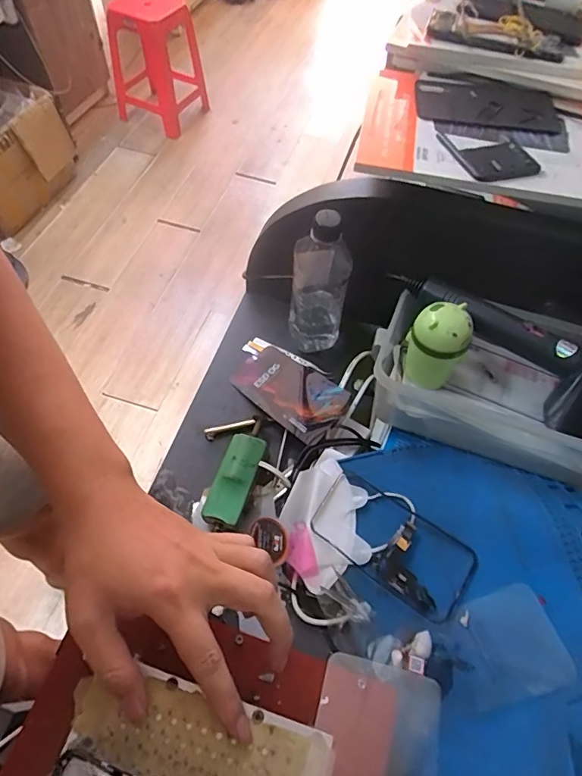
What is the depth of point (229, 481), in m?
0.482
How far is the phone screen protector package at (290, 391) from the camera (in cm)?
56.2
